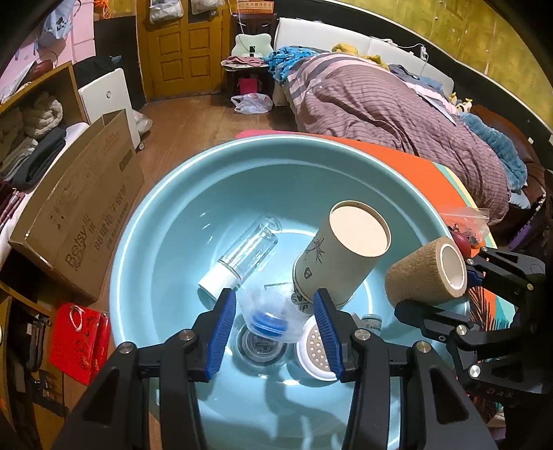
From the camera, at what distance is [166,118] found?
5.026 ft

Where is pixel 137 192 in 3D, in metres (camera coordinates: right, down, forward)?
(-0.740, -0.253, 0.970)

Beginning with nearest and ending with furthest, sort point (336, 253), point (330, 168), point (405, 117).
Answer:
point (336, 253)
point (330, 168)
point (405, 117)

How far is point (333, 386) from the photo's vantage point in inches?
6.00

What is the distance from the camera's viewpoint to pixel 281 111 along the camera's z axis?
1.622m

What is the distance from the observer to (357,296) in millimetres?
207

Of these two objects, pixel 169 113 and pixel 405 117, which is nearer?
pixel 405 117

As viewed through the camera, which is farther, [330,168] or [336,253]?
[330,168]

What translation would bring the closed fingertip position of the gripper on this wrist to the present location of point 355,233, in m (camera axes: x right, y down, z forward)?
(0.061, -0.039, 0.016)

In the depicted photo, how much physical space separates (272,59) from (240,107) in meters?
0.512

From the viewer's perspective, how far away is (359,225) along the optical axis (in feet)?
0.495

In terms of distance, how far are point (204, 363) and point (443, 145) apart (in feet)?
3.082

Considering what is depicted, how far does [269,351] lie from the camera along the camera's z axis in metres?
0.156

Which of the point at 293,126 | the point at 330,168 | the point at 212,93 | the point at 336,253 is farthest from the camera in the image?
the point at 212,93

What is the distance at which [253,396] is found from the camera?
138 mm

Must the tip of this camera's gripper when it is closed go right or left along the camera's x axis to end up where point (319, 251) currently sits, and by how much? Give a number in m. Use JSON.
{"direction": "right", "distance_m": 0.037}

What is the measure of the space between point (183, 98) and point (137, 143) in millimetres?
1136

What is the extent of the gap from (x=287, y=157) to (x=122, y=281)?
180 millimetres

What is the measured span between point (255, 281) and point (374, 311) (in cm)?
13.0

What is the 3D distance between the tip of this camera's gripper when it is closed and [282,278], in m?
0.084

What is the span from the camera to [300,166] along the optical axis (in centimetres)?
20.5

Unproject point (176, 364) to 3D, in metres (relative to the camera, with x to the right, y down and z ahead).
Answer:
(-0.033, 0.044, 0.059)

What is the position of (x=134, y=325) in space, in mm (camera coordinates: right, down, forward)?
(-80, 50, 97)

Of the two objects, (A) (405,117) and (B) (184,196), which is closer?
(B) (184,196)

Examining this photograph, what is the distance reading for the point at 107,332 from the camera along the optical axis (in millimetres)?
565

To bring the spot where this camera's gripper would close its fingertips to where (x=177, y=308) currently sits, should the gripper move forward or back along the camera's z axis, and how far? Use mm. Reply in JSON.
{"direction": "forward", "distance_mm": 19}

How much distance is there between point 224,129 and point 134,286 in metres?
1.571
